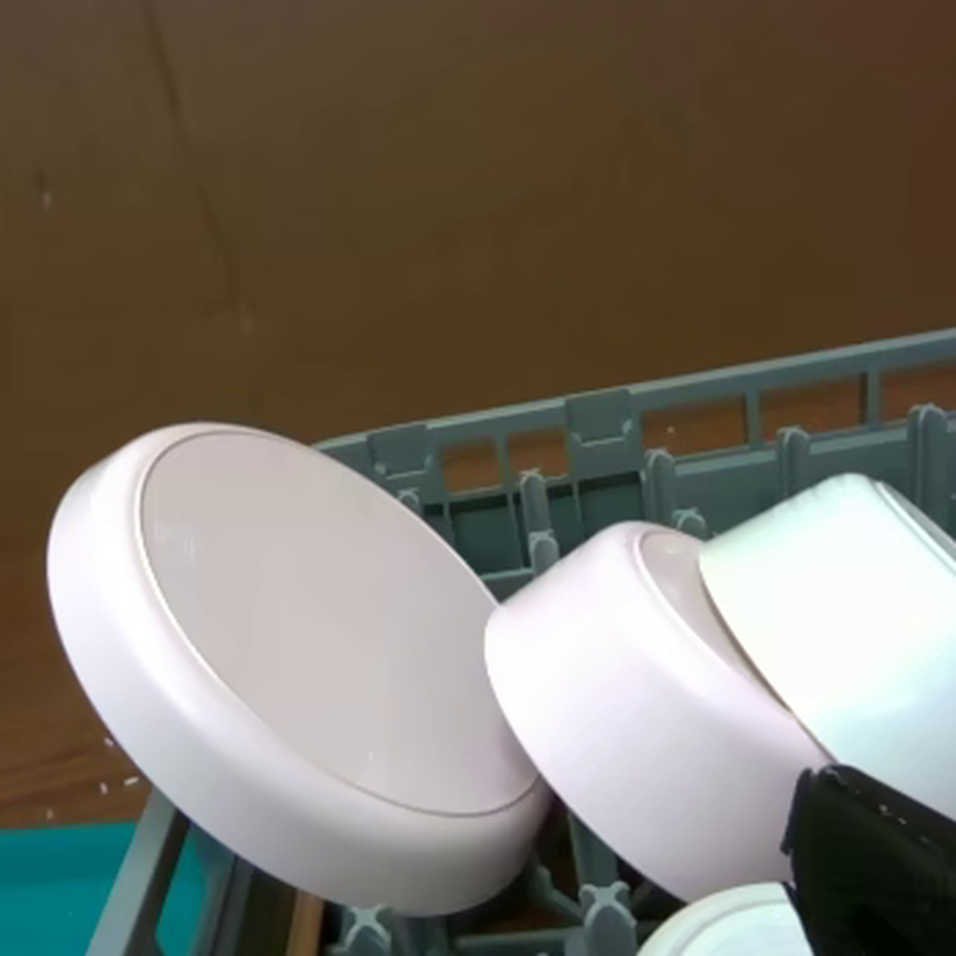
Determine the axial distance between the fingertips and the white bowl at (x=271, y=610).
5.7 inches
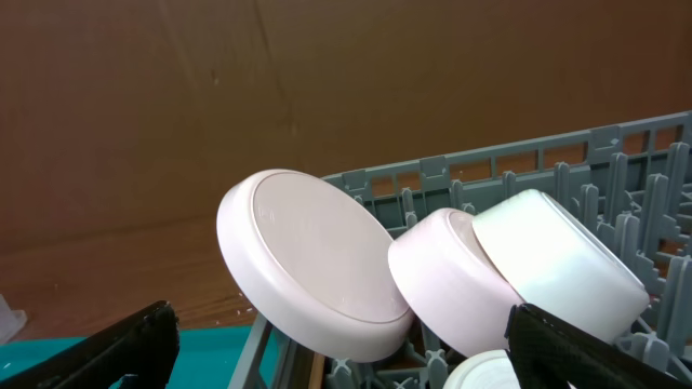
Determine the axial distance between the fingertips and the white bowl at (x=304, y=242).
5.7 inches
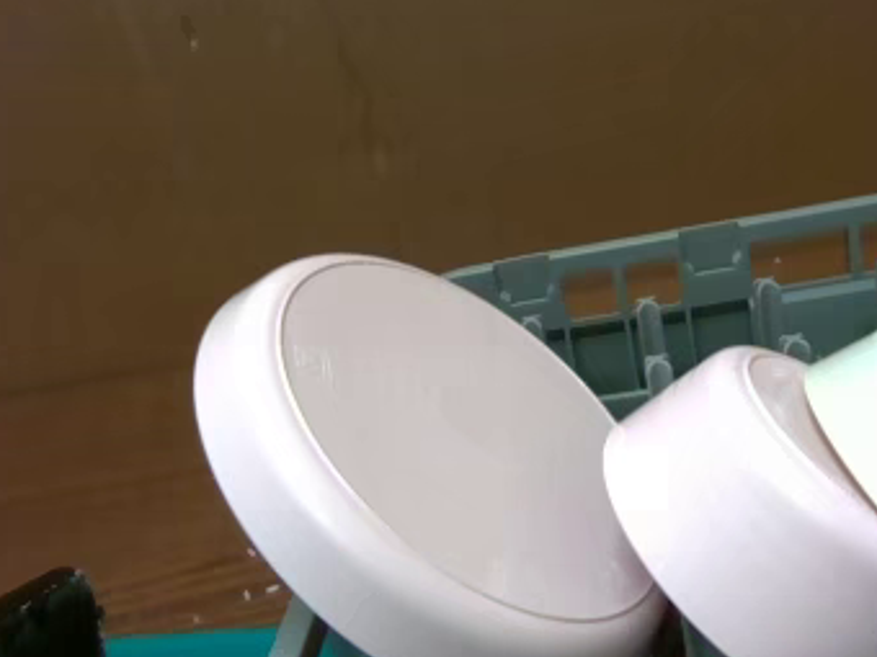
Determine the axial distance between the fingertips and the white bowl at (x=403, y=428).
5.7 inches
